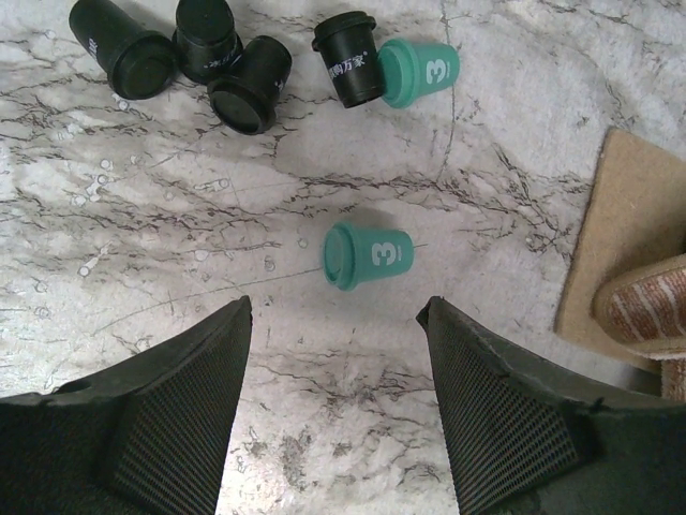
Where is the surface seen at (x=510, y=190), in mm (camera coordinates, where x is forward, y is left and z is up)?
(270, -107, 45)

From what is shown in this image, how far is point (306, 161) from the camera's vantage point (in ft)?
0.787

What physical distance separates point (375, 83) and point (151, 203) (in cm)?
13.5

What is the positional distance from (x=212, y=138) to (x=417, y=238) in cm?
13.0

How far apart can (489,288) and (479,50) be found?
0.152m

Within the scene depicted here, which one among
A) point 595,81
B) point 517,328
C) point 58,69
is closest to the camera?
point 58,69

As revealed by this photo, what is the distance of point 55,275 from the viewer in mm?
208

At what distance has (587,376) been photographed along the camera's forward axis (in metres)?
0.280

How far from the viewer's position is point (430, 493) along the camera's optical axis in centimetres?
25.0

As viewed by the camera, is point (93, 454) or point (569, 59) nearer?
point (93, 454)

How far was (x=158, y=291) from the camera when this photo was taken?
21.9 cm

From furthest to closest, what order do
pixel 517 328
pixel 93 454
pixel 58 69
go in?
pixel 517 328 → pixel 58 69 → pixel 93 454

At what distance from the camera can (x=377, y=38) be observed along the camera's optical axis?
0.831ft

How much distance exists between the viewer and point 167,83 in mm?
217

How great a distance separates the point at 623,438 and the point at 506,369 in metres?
0.036

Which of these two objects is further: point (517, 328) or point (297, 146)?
point (517, 328)

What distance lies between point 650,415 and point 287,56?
22.3 centimetres

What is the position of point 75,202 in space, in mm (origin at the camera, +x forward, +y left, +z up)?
(211, 136, 29)

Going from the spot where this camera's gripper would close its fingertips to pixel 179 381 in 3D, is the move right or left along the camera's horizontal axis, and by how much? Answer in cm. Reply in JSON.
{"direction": "left", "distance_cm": 2.7}

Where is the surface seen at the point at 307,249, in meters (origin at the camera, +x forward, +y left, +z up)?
(0.238, 0.022, 0.006)

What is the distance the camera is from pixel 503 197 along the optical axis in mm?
269

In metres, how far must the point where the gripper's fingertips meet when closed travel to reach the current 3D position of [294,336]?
0.092

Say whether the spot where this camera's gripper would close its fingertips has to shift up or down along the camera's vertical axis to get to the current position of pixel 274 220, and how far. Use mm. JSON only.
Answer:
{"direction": "up", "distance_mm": 40}

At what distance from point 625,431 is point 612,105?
0.317 meters

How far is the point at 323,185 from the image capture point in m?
0.242

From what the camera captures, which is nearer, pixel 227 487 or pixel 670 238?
pixel 227 487

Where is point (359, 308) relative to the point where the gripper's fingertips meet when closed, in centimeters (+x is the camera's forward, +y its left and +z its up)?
(9.5, -1.4, -1.0)
